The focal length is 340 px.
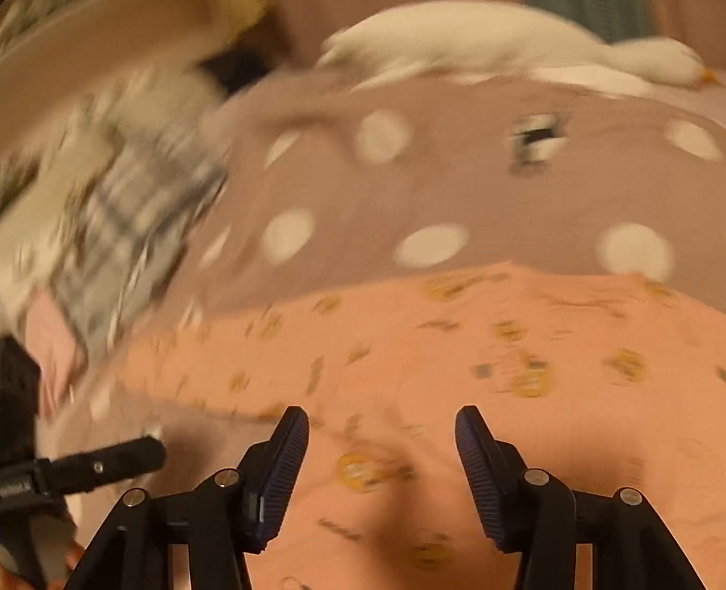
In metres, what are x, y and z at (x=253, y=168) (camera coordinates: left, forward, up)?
(0.186, 0.518, 0.216)

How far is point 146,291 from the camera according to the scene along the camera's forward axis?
51.9 centimetres

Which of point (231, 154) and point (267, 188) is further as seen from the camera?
point (231, 154)

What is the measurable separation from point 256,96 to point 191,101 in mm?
348

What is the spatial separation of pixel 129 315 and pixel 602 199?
27.93 inches

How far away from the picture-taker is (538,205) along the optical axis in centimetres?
29.4

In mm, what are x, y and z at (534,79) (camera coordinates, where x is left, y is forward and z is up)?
(-226, 348, 307)

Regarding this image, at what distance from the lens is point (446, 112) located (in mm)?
377

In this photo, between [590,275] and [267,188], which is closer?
[590,275]

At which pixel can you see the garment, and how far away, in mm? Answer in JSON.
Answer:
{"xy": [496, 367], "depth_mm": 207}

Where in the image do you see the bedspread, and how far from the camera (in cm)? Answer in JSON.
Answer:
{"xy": [441, 188], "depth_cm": 36.9}

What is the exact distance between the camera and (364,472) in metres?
0.19

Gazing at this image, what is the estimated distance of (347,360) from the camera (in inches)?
10.18

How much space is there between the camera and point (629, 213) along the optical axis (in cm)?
23.3

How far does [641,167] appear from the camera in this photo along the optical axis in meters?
0.23

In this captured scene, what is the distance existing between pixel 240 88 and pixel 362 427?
121.6cm

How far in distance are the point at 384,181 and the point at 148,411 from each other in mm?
395

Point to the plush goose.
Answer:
[496,42]

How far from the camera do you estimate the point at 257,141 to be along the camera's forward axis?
513 mm

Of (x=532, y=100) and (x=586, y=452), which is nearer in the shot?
(x=586, y=452)
